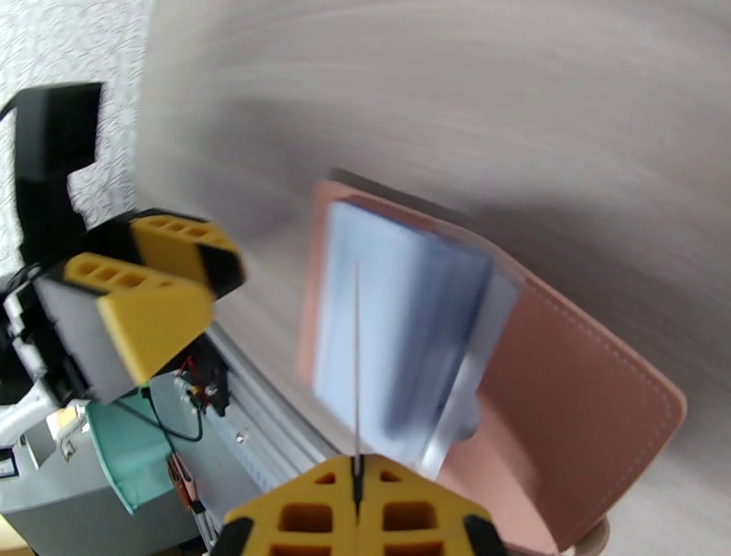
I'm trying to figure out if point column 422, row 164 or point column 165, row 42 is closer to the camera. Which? Point column 422, row 164.
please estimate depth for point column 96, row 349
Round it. 11 centimetres.
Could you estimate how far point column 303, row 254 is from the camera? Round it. 19 centimetres.
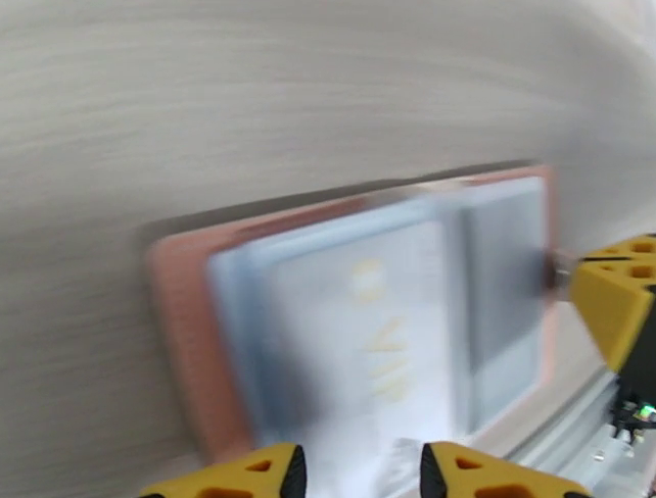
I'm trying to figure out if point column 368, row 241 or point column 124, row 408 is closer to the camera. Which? Point column 124, row 408.
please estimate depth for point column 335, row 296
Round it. 11 centimetres.
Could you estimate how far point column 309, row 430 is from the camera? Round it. 11 centimetres.
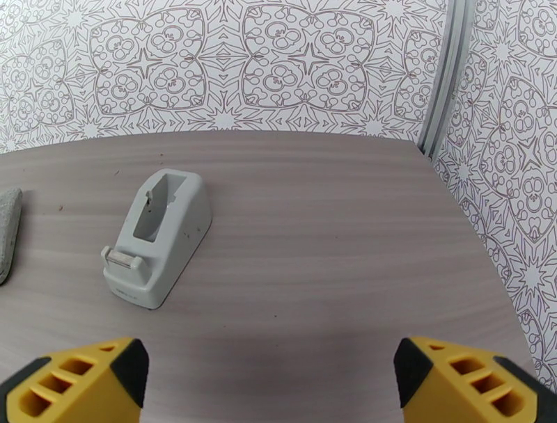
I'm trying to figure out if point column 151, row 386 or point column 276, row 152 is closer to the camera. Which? Point column 151, row 386.
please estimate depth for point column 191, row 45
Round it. 34 centimetres.
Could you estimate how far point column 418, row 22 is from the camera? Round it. 33 centimetres.
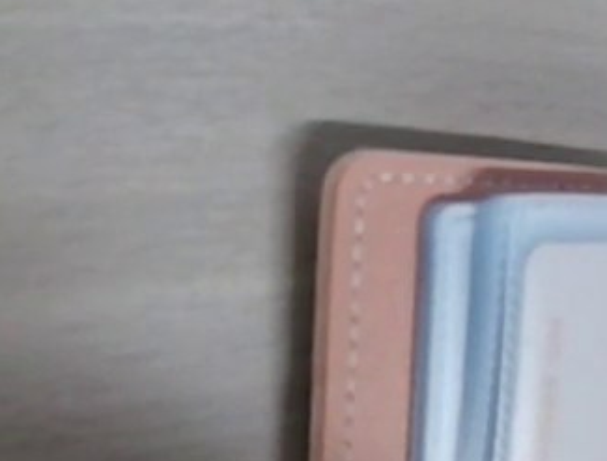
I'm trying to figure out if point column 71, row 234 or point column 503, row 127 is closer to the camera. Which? Point column 71, row 234.
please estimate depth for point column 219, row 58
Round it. 8 centimetres.
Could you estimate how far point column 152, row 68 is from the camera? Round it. 8 centimetres.
